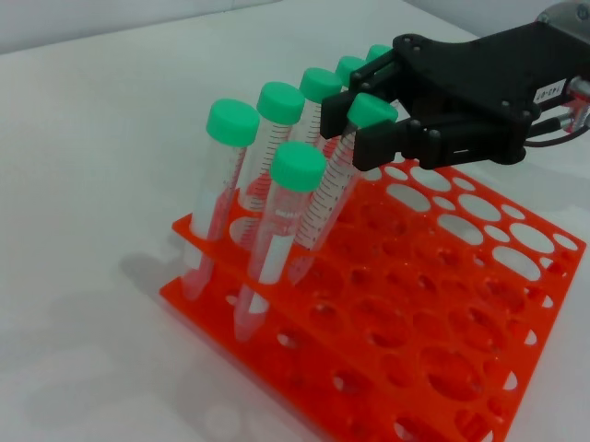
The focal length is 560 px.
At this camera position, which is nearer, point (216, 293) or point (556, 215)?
point (216, 293)

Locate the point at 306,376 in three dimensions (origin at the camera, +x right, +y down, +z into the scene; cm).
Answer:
(0.9, 7.4, 27.1)

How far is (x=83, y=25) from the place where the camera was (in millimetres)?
496

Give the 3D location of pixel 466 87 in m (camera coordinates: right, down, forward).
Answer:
(0.075, -0.058, 0.239)

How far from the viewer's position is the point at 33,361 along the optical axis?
246 millimetres

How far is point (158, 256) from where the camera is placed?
0.316 metres

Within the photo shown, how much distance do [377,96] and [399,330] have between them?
0.109 metres

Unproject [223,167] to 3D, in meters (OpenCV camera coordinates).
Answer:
(-0.028, -0.024, 0.241)

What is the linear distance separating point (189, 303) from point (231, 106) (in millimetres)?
107

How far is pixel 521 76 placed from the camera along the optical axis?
0.246 meters

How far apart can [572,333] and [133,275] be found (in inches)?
11.01

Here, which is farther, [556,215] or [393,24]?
[393,24]

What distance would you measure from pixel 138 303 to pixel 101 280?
0.023 meters

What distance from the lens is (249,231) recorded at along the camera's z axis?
0.275 meters

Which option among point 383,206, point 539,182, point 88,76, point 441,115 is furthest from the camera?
point 539,182

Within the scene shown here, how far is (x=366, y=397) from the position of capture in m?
0.272

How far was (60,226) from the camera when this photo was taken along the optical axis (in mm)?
312

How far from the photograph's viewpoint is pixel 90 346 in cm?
26.0

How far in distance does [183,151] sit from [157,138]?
0.072ft

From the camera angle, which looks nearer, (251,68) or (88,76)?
(88,76)

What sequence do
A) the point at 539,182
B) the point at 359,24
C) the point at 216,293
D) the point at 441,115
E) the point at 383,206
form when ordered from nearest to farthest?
1. the point at 441,115
2. the point at 216,293
3. the point at 383,206
4. the point at 539,182
5. the point at 359,24

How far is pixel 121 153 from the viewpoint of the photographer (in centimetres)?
37.9

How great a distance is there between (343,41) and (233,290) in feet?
1.539
